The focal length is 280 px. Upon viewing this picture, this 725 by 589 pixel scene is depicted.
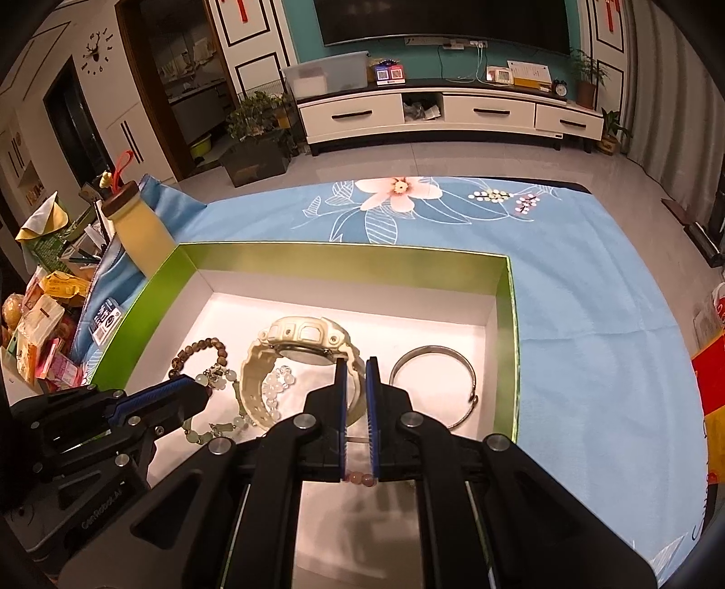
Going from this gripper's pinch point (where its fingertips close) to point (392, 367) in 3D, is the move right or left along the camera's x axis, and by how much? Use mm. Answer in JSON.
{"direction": "right", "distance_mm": 23}

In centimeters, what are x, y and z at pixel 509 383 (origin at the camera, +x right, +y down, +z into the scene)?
(6.8, 4.0, 10.8)

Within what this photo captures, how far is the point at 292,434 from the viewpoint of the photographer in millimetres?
71

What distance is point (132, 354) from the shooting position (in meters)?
0.18

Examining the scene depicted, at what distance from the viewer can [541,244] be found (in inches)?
9.60

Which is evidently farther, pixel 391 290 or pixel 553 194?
pixel 553 194

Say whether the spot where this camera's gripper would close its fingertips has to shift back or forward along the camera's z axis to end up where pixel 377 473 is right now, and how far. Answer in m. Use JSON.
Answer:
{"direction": "back", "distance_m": 0.063}

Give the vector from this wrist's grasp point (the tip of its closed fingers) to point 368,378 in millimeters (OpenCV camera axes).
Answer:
(3, -4, -24)

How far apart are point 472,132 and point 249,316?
1764 millimetres

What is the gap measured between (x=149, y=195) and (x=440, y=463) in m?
0.47

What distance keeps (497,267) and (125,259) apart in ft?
1.48

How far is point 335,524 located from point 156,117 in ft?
9.29

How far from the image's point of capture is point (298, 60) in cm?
132.2

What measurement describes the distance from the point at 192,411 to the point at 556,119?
2.06 m

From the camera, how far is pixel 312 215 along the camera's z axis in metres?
0.34

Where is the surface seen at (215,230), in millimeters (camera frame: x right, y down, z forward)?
(-213, -95, 369)

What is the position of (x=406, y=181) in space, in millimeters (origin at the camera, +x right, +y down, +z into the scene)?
(64, -150, 347)

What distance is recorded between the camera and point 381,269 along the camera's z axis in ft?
0.59

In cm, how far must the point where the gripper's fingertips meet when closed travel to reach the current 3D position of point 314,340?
2.7

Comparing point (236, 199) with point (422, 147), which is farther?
point (422, 147)

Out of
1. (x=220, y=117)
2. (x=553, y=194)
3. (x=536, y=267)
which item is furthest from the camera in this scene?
(x=220, y=117)

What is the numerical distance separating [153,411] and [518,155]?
1.84 meters

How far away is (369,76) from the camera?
1.29 metres

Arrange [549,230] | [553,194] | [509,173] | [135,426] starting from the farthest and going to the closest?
[509,173], [553,194], [549,230], [135,426]

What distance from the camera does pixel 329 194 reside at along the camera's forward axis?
0.36 metres

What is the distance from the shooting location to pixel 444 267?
0.17 metres

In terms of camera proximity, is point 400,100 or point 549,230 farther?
point 400,100
